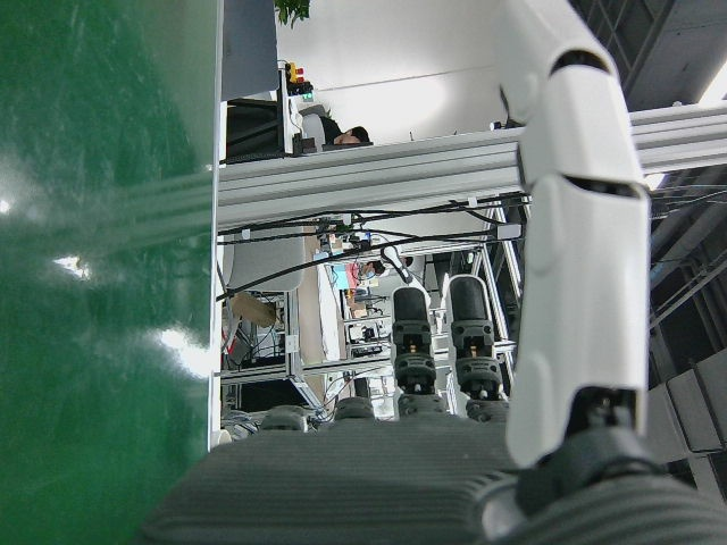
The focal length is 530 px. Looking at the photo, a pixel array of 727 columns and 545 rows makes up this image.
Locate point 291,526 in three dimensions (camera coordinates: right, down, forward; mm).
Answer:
(-11, 39, 82)

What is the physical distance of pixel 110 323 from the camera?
0.659 ft

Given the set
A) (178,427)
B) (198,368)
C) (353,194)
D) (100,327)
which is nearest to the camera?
(100,327)

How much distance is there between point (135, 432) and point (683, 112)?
56.9 cm

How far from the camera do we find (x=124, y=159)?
0.229 metres

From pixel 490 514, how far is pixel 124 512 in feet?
0.534

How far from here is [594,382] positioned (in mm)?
80

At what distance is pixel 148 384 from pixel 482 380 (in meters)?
0.141

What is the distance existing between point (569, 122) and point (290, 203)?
45.3cm

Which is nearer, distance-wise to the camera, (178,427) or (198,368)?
(178,427)

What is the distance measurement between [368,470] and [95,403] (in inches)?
5.18

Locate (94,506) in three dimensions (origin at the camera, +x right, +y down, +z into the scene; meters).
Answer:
(-0.090, 0.077, 0.175)

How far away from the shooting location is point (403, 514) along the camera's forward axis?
0.268 feet

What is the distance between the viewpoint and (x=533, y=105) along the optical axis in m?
0.097

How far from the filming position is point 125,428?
0.201 meters

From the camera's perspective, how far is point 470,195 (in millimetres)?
535

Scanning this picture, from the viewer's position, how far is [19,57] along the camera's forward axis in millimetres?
166

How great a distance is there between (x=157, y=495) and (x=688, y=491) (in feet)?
0.680

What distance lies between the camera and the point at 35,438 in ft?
0.494

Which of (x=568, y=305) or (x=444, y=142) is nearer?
(x=568, y=305)

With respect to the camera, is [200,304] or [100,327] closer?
[100,327]

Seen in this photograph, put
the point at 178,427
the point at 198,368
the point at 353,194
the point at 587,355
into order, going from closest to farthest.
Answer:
the point at 587,355 → the point at 178,427 → the point at 198,368 → the point at 353,194

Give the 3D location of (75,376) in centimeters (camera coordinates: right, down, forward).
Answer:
(-9.6, 3.3, 17.4)
